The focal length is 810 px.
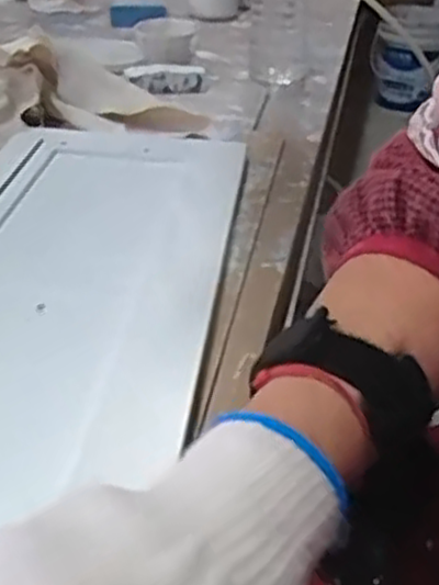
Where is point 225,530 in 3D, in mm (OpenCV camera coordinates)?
(2, 61, 205)

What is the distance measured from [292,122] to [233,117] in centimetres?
5.3

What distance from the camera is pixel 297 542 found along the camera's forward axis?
0.216 m

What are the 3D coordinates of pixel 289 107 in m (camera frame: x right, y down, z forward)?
(0.066, -0.174, 0.773)

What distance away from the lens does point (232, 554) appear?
0.201 meters

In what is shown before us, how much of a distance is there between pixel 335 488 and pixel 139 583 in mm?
68

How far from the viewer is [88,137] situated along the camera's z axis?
2.085ft

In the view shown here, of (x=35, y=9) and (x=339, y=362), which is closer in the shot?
(x=339, y=362)

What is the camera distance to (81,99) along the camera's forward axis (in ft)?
2.191

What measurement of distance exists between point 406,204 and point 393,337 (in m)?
0.053

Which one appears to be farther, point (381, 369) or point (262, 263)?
point (262, 263)

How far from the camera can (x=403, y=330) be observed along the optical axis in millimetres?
278

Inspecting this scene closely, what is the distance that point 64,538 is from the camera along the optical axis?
0.197 metres

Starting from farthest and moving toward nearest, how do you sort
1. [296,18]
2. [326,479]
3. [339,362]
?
[296,18]
[339,362]
[326,479]

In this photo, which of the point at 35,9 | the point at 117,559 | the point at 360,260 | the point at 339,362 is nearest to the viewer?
the point at 117,559

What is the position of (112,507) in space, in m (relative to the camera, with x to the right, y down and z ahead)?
(-0.028, 0.056, 0.209)

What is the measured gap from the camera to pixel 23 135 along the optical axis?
63.8 centimetres

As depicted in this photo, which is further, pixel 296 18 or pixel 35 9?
pixel 35 9

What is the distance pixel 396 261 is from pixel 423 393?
5.1cm

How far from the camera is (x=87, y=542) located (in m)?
0.195

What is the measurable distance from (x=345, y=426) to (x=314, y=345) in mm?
32

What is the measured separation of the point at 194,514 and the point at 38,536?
3.9cm

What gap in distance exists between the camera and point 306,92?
0.813 meters
